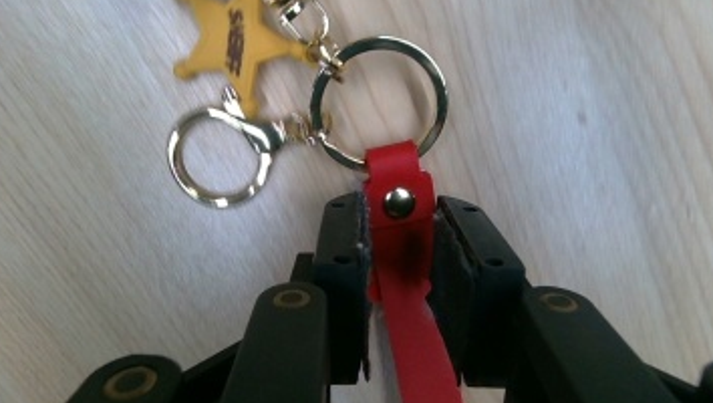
Operator: how far is the spot at [327, 136] from the tabletop at [621, 127] in real life
Reply in plain English.
Robot: The distance from the tabletop at [621, 127] to the spot at [327, 136] is 7.4 cm.
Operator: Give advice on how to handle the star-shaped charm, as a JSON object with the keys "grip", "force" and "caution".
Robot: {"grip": "pinch across the flat faces", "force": "gentle", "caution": "avoid bending the points or tugging on the attached metal links"}
Operator: For this image, determine the depth of the yellow star charm at [224, 47]. Reply in plain English.
Robot: The photo places the yellow star charm at [224, 47] at a depth of 9.9 cm.
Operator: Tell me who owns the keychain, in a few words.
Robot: Can't tell from the photo.
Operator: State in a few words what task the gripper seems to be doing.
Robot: Grasping a keychain by its strap.
